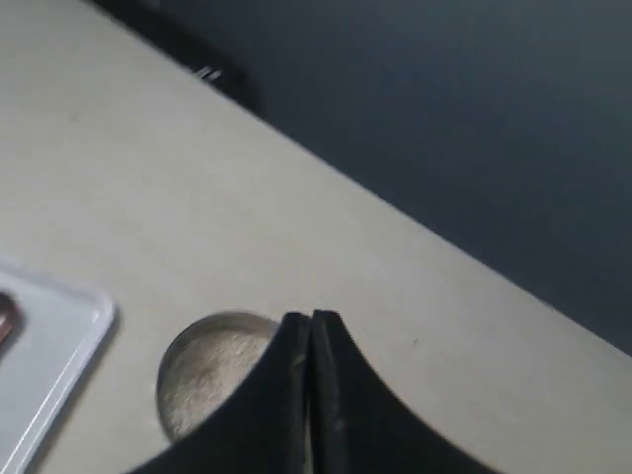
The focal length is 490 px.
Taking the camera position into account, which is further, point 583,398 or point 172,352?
point 583,398

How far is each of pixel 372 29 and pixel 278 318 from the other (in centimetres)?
56.2

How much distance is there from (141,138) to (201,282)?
249 mm

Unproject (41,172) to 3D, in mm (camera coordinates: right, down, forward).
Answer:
(-338, -56, 610)

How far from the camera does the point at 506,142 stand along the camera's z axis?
2.750 feet

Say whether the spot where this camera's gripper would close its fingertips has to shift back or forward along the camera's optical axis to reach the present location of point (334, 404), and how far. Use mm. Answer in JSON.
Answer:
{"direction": "back", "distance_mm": 43}

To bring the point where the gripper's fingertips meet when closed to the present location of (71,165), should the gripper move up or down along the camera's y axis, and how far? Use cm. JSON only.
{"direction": "up", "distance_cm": 9.9}

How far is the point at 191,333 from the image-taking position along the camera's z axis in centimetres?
46.8

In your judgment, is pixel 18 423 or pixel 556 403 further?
pixel 556 403

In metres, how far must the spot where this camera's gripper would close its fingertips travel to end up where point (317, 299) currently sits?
0.479

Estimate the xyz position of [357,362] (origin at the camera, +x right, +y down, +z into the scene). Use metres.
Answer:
(0.008, 0.027, 0.091)

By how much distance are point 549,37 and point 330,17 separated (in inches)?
15.13

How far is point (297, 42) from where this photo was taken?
98.7cm

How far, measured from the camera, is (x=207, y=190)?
2.163 ft

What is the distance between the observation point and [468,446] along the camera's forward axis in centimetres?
52.6

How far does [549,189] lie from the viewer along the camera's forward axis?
842 millimetres

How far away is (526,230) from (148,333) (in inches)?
27.68

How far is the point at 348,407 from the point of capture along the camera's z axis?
0.249 ft

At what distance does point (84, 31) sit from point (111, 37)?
4.2 cm

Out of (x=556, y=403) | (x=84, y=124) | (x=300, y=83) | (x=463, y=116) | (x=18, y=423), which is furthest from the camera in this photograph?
(x=300, y=83)

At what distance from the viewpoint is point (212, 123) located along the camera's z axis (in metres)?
0.745

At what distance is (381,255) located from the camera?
0.665 m

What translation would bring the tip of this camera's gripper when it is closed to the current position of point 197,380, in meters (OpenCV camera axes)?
(-0.110, 0.121, 0.339)

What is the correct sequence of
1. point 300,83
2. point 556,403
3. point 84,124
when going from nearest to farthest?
point 556,403, point 84,124, point 300,83

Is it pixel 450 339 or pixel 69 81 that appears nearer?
pixel 450 339

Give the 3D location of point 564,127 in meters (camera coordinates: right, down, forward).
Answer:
(0.392, -0.141, 0.772)

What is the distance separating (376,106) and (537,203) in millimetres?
345
